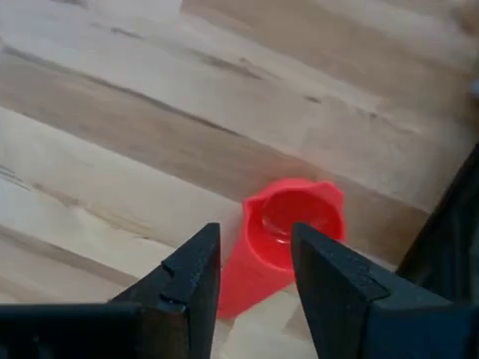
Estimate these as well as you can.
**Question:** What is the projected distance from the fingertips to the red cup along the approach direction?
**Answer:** Approximately 0.079 m.

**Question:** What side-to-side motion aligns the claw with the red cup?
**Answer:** 0.029 m to the right.

